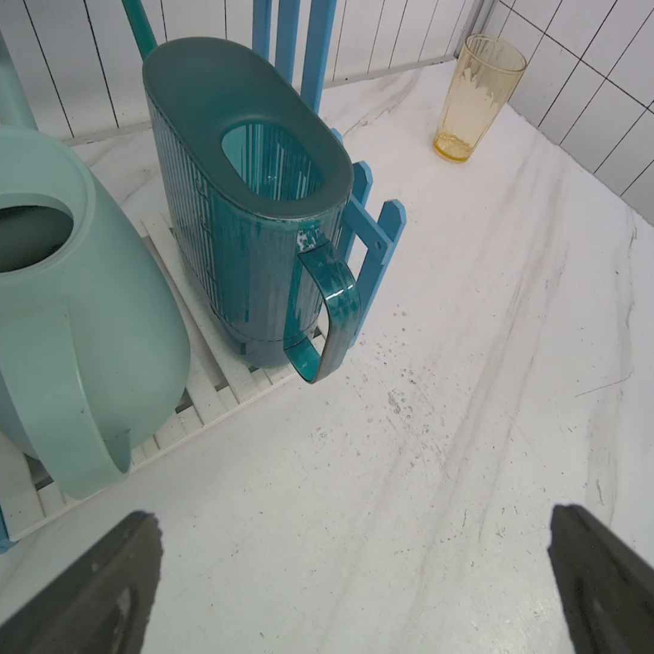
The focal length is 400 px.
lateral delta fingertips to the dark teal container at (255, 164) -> Best guess: 0.050 metres left.
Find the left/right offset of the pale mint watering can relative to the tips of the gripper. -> Something like 0.130 metres left.
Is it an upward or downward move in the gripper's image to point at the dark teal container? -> Up, in the image.
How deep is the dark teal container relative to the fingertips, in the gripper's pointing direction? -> Still 0.201 metres.
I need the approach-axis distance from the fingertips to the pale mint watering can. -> That'd be 0.097 metres.
